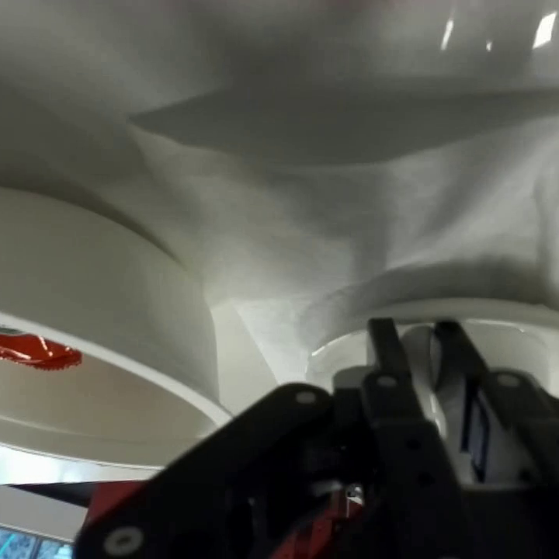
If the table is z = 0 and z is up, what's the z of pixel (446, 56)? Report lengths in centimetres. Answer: Its height is 0.0 centimeters.
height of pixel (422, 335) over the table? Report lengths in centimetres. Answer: It's 1.7 centimeters up.
